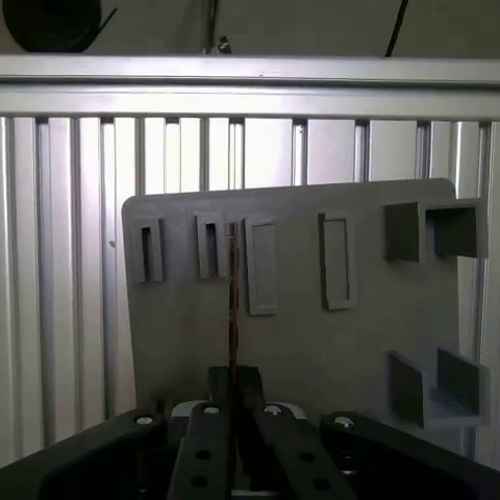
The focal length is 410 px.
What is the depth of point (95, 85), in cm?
24.9
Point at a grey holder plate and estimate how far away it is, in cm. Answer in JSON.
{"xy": [330, 301], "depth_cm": 24.6}
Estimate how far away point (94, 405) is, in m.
0.262
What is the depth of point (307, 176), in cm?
25.5
